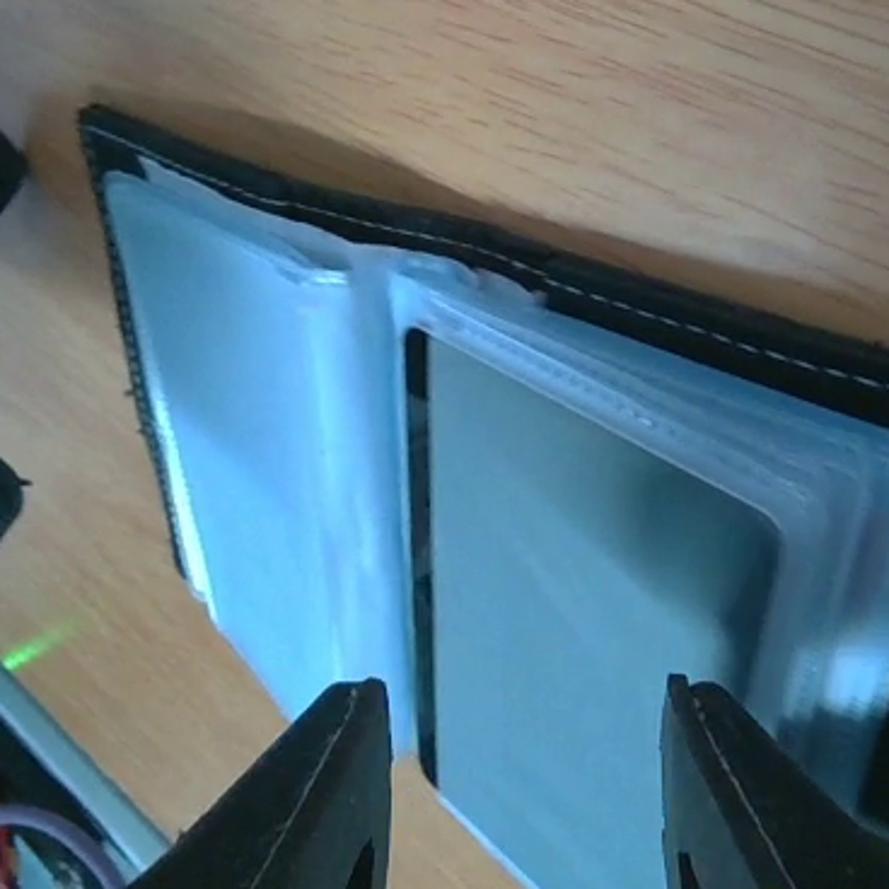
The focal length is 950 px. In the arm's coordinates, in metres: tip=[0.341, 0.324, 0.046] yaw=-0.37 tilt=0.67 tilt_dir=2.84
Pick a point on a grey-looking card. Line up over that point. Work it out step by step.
Grey-looking card: at (576, 619)
Going straight down, the gripper lands at: (624, 633)
Gap right in the image ~ -0.007 m
Gap up in the image ~ -0.003 m
Image right, in the arm's axes = (cos(yaw), sin(yaw)) = (cos(-0.37), sin(-0.37)) = (0.932, -0.362)
Image up, in the arm's axes = (-sin(yaw), cos(yaw)) = (0.362, 0.932)
Move = gap right * image right + gap up * image up = -0.007 * (0.932, -0.362) + (-0.003) * (0.362, 0.932) = (-0.008, 0.000) m
Goal = tip + move = (0.341, 0.324) + (-0.008, 0.000) = (0.333, 0.324) m
Distance to move = sqrt((-0.008)**2 + 0.000**2) = 0.008 m
Already lined up (within 0.02 m)? 0.008 < 0.02, so yes
